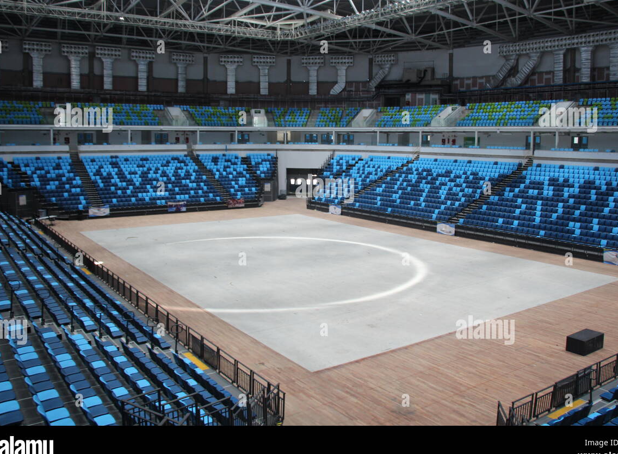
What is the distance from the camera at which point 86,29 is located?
150ft

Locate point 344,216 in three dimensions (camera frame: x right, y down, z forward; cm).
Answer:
(251, -78, 3828)

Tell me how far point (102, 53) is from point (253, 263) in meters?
33.8

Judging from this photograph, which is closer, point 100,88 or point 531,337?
point 531,337

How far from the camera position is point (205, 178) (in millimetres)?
43558

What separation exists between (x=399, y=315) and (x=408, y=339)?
6.89ft

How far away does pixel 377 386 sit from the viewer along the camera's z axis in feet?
39.5

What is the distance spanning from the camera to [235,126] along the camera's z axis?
48577mm

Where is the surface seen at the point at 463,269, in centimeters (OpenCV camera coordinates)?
(656, 180, 2276)

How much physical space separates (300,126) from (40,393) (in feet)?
140

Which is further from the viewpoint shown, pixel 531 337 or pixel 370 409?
pixel 531 337

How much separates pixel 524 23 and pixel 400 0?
1667 centimetres

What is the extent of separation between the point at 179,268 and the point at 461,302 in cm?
1164

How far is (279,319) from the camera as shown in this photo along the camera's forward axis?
16.7 m

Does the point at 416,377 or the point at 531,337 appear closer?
the point at 416,377

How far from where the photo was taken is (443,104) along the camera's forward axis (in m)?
46.4

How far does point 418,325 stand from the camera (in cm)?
1606

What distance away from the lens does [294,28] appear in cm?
4200

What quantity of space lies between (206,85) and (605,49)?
1361 inches

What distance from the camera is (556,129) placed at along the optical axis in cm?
3332

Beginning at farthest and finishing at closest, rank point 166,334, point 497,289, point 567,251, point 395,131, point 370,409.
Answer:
point 395,131
point 567,251
point 497,289
point 166,334
point 370,409

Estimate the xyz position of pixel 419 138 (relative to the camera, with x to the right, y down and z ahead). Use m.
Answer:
(8.93, -7.15, 43.00)

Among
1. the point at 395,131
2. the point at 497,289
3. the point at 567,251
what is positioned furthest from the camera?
the point at 395,131
